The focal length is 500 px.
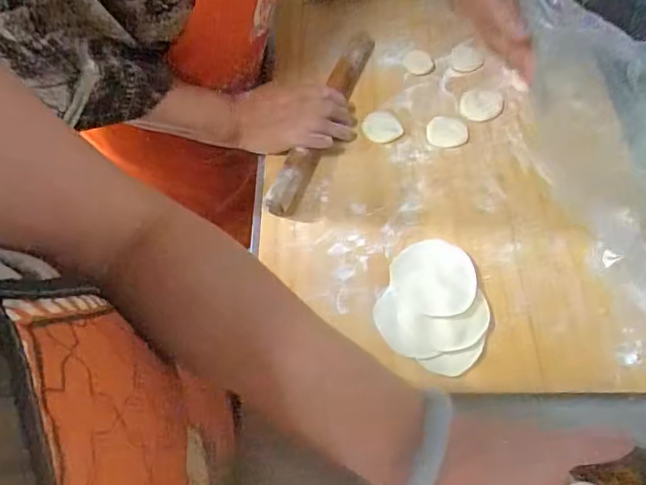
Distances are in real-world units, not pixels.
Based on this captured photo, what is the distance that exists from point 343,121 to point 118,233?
36.1 centimetres

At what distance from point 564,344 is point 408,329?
149 mm

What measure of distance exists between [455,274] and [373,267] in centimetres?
7.9

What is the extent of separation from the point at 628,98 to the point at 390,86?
269mm

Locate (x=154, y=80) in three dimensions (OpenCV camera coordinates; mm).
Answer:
(-167, -161, 499)

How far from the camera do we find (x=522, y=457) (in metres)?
0.309

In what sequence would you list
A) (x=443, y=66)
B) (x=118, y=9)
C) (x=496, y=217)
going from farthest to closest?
(x=443, y=66)
(x=496, y=217)
(x=118, y=9)

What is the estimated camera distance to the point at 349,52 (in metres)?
0.628

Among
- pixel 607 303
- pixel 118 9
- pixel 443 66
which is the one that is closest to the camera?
pixel 118 9

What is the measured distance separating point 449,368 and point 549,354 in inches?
3.83

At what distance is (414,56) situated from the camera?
2.099ft

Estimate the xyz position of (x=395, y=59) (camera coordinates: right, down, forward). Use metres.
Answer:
(0.093, -0.233, 0.643)

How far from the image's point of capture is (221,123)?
1.836ft

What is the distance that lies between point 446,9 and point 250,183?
358 mm

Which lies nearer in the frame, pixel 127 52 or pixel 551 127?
pixel 127 52

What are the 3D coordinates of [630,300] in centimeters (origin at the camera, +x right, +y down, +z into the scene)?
(28.8, 5.4, 47.2)

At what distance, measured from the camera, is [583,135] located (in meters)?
0.566

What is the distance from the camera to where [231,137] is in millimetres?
565

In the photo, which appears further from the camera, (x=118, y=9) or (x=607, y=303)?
(x=607, y=303)

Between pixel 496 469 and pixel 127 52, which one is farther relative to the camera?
pixel 127 52

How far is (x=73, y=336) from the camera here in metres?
0.186

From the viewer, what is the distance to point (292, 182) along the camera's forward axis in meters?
0.529

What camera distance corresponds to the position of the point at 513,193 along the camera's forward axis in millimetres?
544
